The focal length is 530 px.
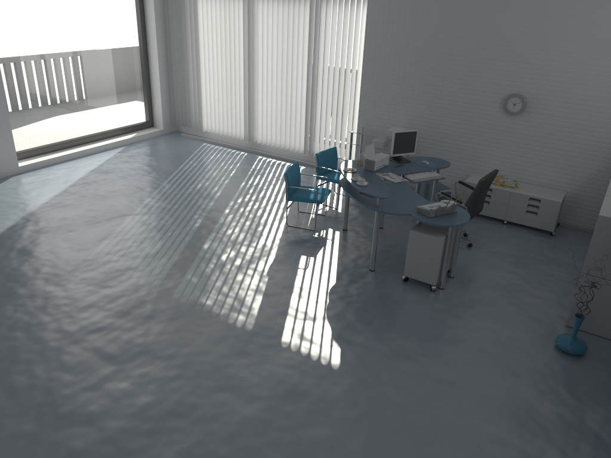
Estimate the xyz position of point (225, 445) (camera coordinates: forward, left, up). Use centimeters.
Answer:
(357, 54, -146)

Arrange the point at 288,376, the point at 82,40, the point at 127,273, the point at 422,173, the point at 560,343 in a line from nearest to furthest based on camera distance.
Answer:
the point at 288,376 → the point at 560,343 → the point at 127,273 → the point at 422,173 → the point at 82,40

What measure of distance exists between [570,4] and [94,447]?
6722 millimetres

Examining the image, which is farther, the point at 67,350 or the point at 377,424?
the point at 67,350

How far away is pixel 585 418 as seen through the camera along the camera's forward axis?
3.92 meters

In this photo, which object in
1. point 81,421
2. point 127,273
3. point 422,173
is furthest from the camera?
point 422,173

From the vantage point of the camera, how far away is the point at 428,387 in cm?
416

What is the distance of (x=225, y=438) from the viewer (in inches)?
143

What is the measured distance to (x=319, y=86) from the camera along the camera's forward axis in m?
8.57

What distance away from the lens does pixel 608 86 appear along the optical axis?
6348 mm

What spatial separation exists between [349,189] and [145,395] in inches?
122

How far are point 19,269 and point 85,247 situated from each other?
0.73 m

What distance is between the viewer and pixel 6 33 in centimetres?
781

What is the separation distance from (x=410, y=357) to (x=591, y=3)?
4746 millimetres

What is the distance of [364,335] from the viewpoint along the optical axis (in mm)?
4747

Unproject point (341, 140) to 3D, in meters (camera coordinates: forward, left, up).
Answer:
(8.61, -0.58, 1.44)

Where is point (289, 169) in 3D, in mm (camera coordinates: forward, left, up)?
(6725, 201, 755)

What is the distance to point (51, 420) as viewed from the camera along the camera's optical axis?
371cm

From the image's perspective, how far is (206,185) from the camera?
801 centimetres

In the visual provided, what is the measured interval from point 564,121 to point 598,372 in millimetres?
3565

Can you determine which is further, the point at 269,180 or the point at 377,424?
the point at 269,180

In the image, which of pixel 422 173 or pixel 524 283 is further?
pixel 422 173

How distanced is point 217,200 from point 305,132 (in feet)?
7.46
